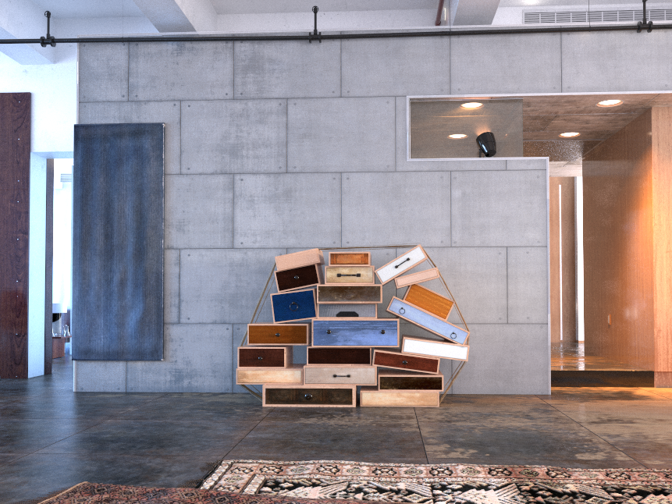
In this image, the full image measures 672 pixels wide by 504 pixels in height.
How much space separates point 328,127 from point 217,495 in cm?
420

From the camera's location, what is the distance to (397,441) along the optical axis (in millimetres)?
4129

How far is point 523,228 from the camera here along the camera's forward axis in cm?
624

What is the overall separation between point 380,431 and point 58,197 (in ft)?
45.9

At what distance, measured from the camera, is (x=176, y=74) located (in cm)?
658

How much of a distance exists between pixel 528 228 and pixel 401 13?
2874mm

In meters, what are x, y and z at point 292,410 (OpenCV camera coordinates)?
(-0.34, 1.22, 5.28)

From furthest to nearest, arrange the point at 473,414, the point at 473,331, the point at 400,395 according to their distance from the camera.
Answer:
1. the point at 473,331
2. the point at 400,395
3. the point at 473,414

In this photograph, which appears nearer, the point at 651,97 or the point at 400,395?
the point at 400,395

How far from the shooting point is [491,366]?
6.18m

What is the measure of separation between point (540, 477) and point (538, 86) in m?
4.14

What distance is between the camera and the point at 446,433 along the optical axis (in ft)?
14.3

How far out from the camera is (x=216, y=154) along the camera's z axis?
256 inches

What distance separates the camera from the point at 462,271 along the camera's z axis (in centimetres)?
626

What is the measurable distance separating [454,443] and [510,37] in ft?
13.0

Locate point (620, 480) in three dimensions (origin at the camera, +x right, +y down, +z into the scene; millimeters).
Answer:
(1323, 1062, 3155)

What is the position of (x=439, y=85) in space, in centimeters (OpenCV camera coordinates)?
(94, -152, 639)

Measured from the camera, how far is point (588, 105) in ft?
21.9

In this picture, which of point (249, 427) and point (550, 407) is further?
point (550, 407)

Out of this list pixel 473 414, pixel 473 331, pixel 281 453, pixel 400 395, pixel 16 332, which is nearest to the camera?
pixel 281 453

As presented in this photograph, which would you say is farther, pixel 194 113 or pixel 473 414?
pixel 194 113

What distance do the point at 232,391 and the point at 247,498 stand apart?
3.56 m

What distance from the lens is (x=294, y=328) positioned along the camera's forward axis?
5654 mm
